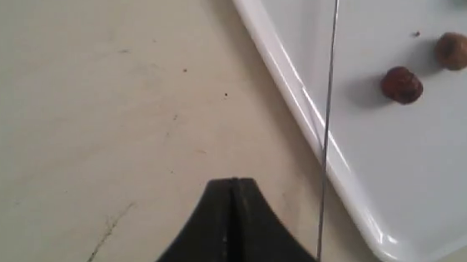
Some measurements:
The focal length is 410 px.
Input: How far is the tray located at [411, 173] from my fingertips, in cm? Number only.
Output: 21.9
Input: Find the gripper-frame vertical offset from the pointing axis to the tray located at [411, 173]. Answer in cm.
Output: down by 8.0
